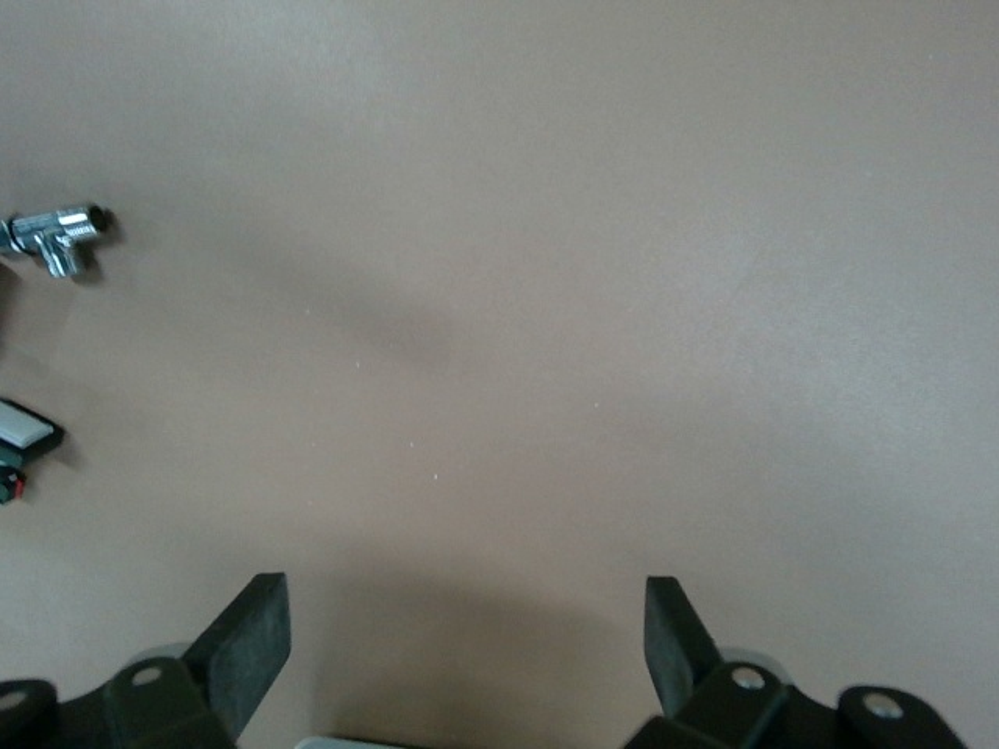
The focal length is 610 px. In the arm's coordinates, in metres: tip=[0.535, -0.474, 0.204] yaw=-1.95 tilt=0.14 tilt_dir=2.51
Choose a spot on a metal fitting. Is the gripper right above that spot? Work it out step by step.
Metal fitting: at (47, 234)
Where the gripper would land: (498, 407)
Error right in the image ≈ -0.249 m
Error up in the image ≈ 0.110 m
Image right, in the arm's axes = (cos(yaw), sin(yaw)) = (cos(-1.95), sin(-1.95)) = (-0.370, -0.929)
Image up, in the arm's axes = (-sin(yaw), cos(yaw)) = (0.929, -0.370)
Move = error right × image right + error up × image up = -0.249 × (-0.370, -0.929) + 0.110 × (0.929, -0.370) = (0.194, 0.191) m
Goal = tip + move = (0.535, -0.474) + (0.194, 0.191) = (0.729, -0.283) m
Distance to move = √(0.194² + 0.191²) = 0.272 m
Lined up (within 0.02 m)? 0.272 ≥ 0.02, so no
